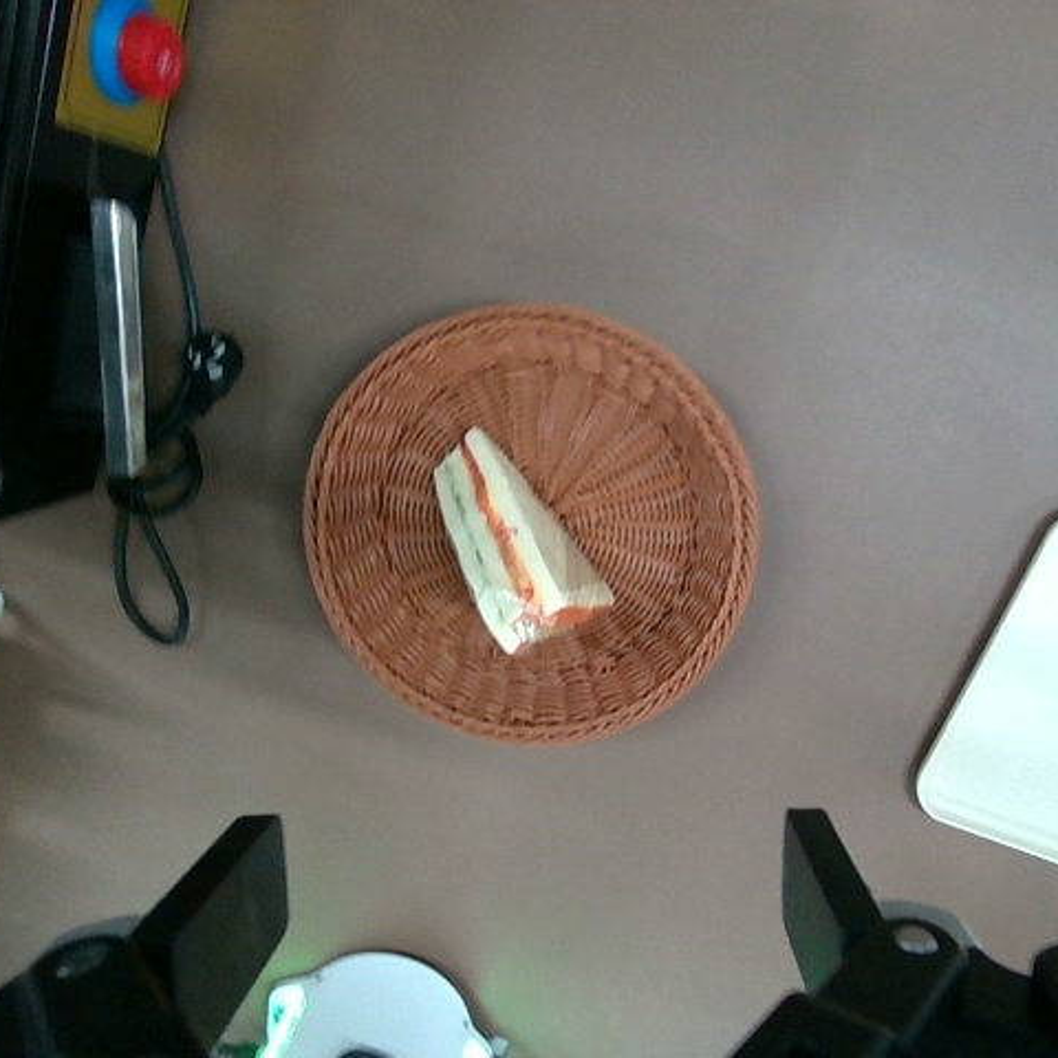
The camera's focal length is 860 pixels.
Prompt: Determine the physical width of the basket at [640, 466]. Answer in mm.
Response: ~292 mm

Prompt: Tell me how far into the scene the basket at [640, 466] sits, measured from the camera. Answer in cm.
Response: ~57.7 cm

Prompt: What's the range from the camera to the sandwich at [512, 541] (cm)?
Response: ~50.7 cm

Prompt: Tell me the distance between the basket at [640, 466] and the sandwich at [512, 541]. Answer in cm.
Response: ~11.4 cm

